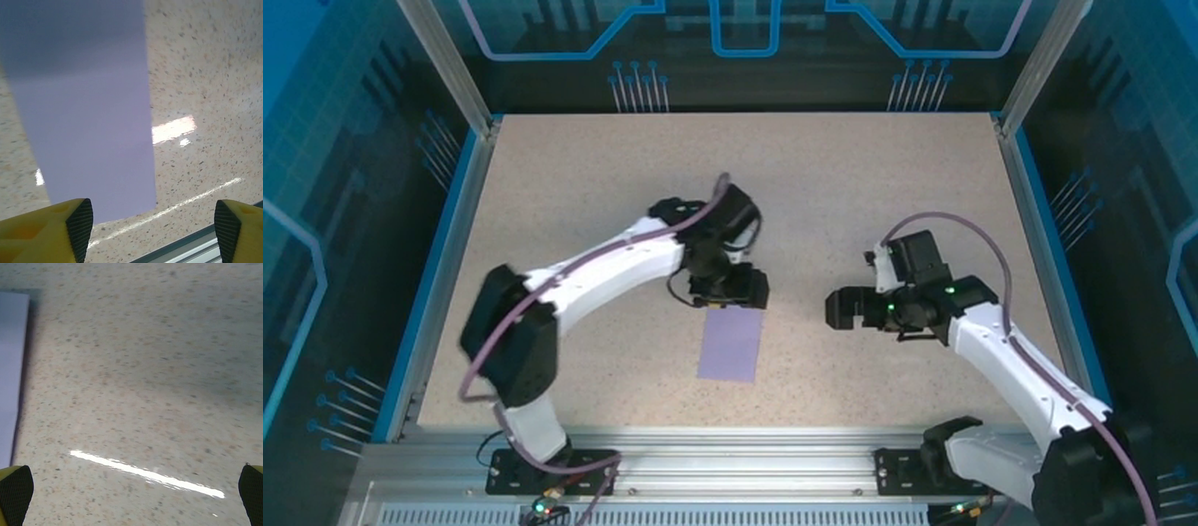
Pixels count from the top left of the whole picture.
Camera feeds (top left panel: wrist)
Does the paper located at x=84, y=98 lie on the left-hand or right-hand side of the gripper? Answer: Left.
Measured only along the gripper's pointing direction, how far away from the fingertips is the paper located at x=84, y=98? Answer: Approximately 3.7 in.
